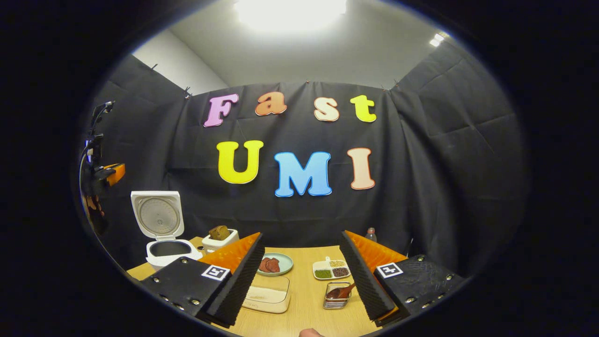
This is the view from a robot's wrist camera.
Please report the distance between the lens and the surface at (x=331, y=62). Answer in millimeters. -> 1665mm
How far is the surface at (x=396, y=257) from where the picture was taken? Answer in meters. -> 0.079m
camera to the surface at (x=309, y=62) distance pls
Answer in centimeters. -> 173.9cm
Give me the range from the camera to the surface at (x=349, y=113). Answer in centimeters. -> 101.3cm
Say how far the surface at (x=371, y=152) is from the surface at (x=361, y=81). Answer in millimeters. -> 1827mm
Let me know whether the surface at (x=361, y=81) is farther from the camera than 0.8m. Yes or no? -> yes
